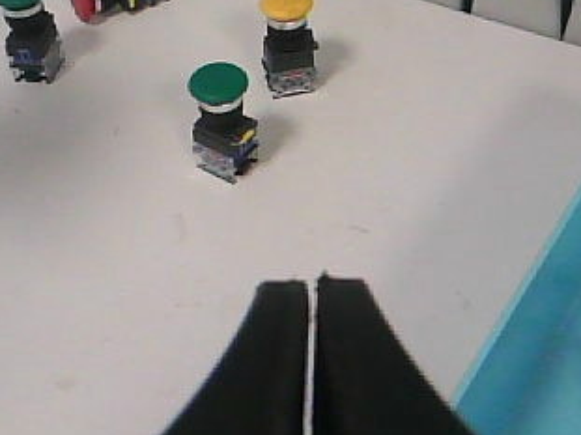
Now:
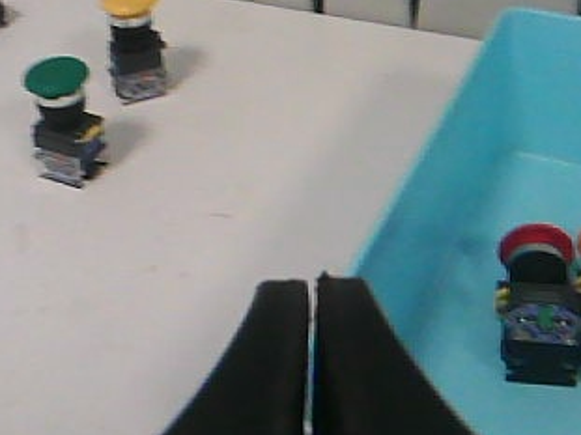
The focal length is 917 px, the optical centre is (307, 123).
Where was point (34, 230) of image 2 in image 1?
[189, 223]
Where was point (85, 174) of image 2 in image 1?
[237, 170]
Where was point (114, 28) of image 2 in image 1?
[271, 28]
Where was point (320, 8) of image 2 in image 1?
[468, 8]
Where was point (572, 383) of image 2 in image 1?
out of view
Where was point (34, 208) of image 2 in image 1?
[189, 199]
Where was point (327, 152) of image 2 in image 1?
[464, 170]
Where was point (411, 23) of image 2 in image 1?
[560, 34]
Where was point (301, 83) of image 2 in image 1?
[444, 90]
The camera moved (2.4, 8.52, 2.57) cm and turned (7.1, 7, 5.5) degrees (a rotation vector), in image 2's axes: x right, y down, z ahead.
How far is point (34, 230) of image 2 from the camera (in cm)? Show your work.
In image 1: (189, 223)
Lens distortion: small
Without the rotation = (189, 223) rotated by (-7.1, -7, -5.5) degrees = (85, 361)
Parallax in y = 361 − 230 = 131 px
Pixels from centre = 361 − 123 = 238 px
Depth = (focal length × move down − pixels from centre × move ahead) / parallax = (917 × 8.52 − 238 × 2.57) / 131 = (7812.84 − 611.66) / 131 = 7201.18 / 131 = 55.0 cm
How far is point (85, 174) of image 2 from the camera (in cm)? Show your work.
In image 1: (237, 170)
Lens distortion: small
Without the rotation = (237, 170) rotated by (-7.1, -7, -5.5) degrees = (131, 299)
Parallax in y = 299 − 174 = 125 px
Pixels from centre = 299 − 123 = 176 px
Depth = (focal length × move down − pixels from centre × move ahead) / parallax = (917 × 8.52 − 176 × 2.57) / 125 = (7812.84 − 452.32) / 125 = 7360.52 / 125 = 58.9 cm
